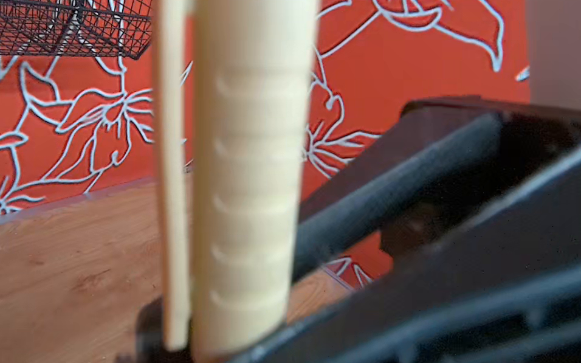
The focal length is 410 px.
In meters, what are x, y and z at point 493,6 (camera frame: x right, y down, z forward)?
(0.278, -0.231, 0.636)

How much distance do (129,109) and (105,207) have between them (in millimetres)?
161

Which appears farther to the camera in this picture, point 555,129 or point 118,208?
point 118,208

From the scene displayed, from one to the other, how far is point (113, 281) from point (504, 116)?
1.739 ft

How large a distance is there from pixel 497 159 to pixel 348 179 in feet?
0.110

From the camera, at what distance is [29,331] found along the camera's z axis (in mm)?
410

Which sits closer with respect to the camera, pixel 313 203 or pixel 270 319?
pixel 270 319

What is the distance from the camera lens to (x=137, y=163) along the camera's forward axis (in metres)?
0.748

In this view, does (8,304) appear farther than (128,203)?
No

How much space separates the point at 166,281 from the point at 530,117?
7.3cm

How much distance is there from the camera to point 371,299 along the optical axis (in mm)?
54

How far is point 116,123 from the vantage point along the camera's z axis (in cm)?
65.9

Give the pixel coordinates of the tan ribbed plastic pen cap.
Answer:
(247, 143)

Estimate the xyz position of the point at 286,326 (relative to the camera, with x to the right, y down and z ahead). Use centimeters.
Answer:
(-0.1, 1.7, 5.4)

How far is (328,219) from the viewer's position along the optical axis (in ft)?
0.245

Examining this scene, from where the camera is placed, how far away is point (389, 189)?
0.081 metres

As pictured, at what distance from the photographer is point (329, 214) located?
7.5 cm

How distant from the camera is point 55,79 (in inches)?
20.60
